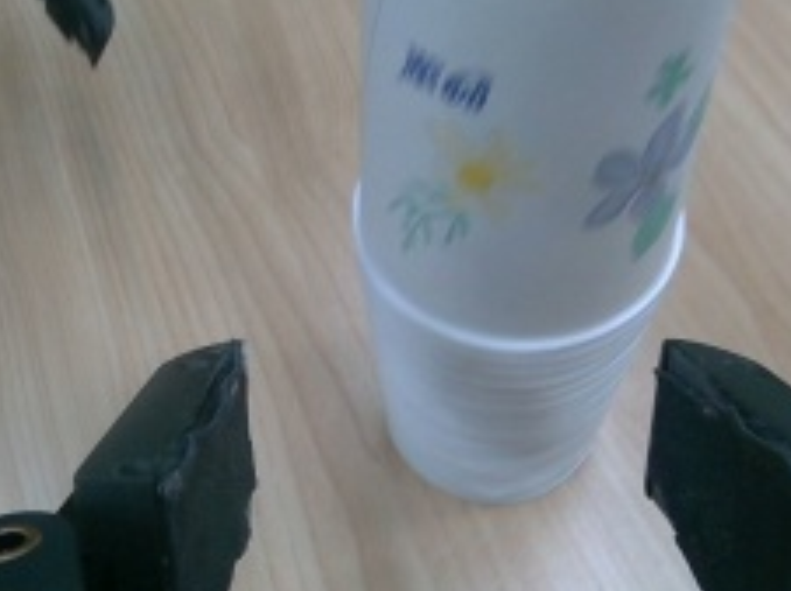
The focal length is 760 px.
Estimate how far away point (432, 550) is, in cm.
24.2
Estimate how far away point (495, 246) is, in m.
0.14
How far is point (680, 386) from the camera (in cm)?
9.0
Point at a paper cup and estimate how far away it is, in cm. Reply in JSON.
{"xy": [498, 400], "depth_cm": 17.8}
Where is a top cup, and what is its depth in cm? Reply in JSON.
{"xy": [544, 36], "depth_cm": 10.3}
